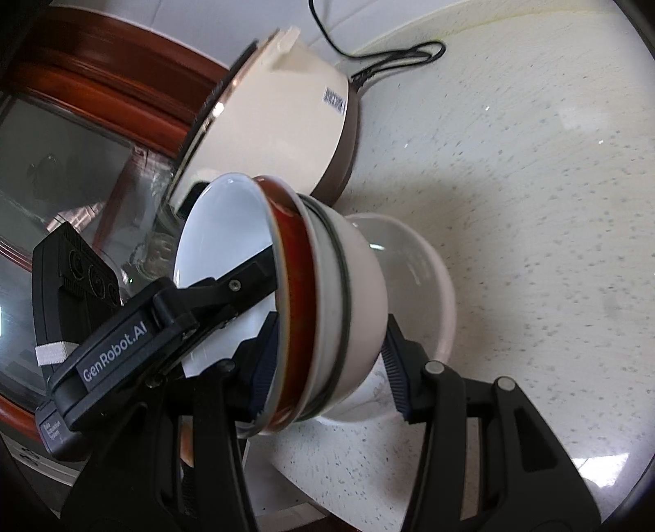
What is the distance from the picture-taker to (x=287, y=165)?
0.217 meters

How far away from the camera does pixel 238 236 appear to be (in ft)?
0.445

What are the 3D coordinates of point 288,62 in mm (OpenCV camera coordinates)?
(-41, -196, 195)

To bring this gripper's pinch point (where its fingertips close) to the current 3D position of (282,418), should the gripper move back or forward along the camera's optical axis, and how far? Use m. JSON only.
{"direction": "back", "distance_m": 0.054}

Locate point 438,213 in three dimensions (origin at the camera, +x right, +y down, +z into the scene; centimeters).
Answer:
(8.5, -3.5, 18.3)

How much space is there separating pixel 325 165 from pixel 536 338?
0.225 meters

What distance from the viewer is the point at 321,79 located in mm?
227

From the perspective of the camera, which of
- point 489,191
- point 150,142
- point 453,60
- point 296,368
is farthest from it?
point 150,142

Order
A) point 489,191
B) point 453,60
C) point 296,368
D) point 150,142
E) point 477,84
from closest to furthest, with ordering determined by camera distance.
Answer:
point 296,368 < point 489,191 < point 477,84 < point 453,60 < point 150,142

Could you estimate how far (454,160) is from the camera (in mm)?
183

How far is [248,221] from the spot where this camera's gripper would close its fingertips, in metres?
0.072

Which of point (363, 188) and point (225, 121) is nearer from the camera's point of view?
point (225, 121)

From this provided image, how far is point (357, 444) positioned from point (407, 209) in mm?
203

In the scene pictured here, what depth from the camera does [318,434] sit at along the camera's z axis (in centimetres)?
19.7

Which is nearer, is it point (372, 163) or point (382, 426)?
point (382, 426)

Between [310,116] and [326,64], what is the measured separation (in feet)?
0.394

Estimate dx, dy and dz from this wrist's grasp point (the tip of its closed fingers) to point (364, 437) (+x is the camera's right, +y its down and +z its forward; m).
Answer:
(0.026, 0.108, 0.036)

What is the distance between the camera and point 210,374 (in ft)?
0.232

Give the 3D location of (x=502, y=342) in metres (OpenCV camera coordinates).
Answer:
(0.105, 0.051, 0.121)

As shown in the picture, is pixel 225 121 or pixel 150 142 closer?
pixel 225 121

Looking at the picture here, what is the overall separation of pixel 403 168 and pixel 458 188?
0.216ft

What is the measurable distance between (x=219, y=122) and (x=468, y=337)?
0.243 m

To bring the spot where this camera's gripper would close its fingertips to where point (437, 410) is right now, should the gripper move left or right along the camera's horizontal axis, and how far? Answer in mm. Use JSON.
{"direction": "right", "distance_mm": 29}

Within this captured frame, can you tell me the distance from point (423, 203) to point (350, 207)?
0.087 metres

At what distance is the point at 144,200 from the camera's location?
40.8 centimetres

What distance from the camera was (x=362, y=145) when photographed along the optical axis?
0.922ft

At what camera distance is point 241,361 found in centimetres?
8.1
